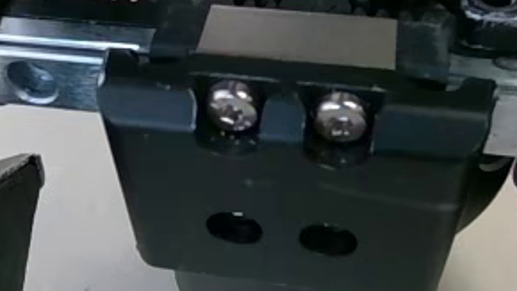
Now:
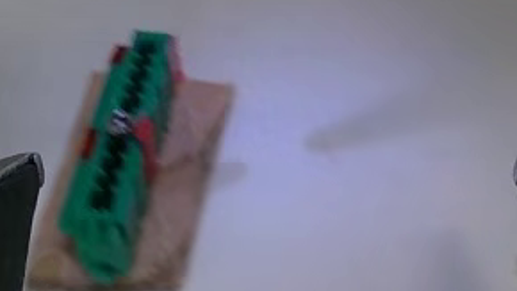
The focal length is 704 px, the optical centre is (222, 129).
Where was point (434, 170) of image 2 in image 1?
out of view
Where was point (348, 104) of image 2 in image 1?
out of view
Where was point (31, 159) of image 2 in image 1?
on the gripper
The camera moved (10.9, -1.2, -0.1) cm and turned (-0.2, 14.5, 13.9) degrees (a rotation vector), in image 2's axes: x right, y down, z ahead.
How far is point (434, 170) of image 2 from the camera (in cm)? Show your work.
Same point in image 1: out of view, so can't triangulate
Depth ~ 13.1 cm
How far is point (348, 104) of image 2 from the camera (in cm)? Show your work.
Same point in image 1: out of view, so can't triangulate
Depth ~ 14.3 cm
